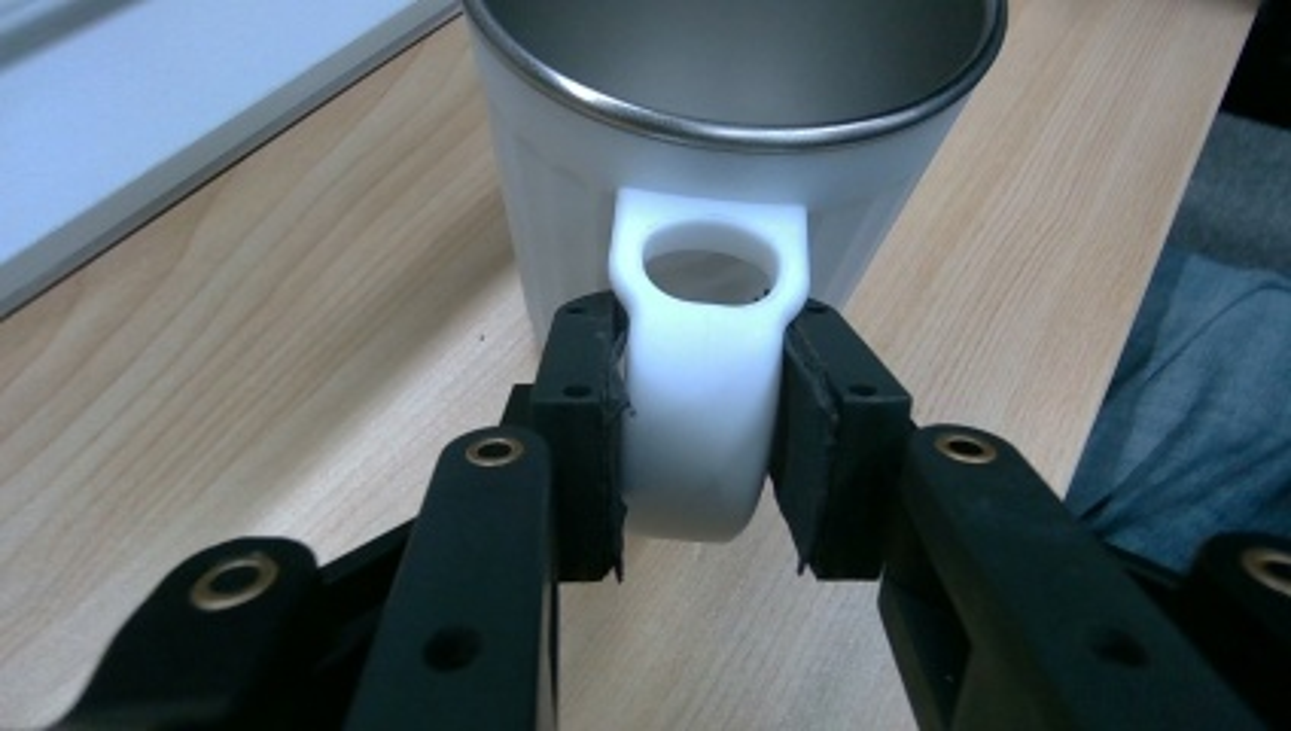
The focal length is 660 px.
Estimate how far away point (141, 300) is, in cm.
18.4
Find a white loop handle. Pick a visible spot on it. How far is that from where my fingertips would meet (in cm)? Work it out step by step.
Where the fingertips would meet: pixel (704, 377), depth ≈ 11.2 cm
White loop handle: pixel (704, 345), depth ≈ 8.5 cm
Ahead = object depth - fingertip depth = 8.5 - 11.2 = -2.7 cm
Right of the fingertips ≈ -0.2 cm
Down from the fingertips ≈ -0.5 cm
Straight-line distance = √(ahead² + right² + down²) = √((-2.7)² + (-0.2)² + (-0.5)²) = 2.8 cm
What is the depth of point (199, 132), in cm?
19.6
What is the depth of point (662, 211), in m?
0.091
